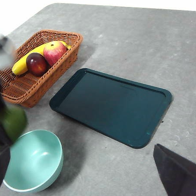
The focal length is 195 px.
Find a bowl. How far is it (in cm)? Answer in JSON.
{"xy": [35, 161], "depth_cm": 41.0}
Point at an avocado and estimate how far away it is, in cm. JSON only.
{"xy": [13, 124], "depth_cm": 29.4}
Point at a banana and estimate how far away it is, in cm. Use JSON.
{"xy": [24, 63], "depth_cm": 58.2}
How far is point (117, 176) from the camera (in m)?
0.356
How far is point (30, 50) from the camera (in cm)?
64.6
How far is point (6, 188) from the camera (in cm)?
39.6
